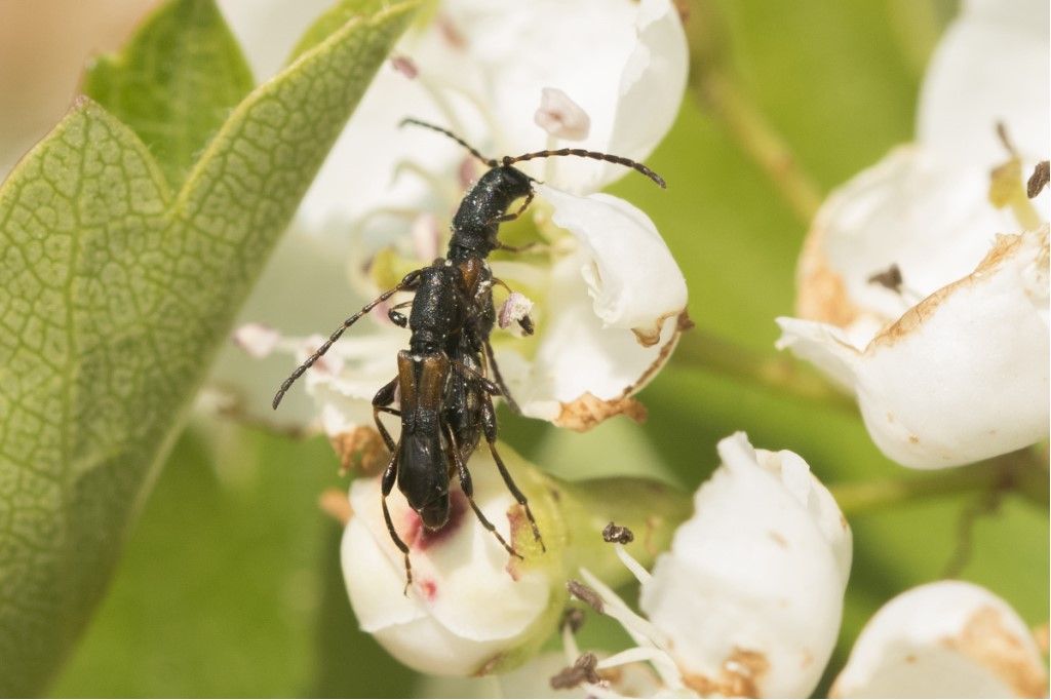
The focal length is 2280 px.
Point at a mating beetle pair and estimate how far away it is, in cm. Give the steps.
Location: (453, 352)
Endpoints: (405, 585), (500, 160)
Apparent size = √((500 − 405)² + (585 − 160)²) = 435 px
True size ≈ 1.1 cm
Depth = focal length × true size / apparent size = 2280 × 1.1 / 435 = 5.8 cm
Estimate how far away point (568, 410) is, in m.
0.052
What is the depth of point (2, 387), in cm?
5.0
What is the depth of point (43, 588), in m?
0.053
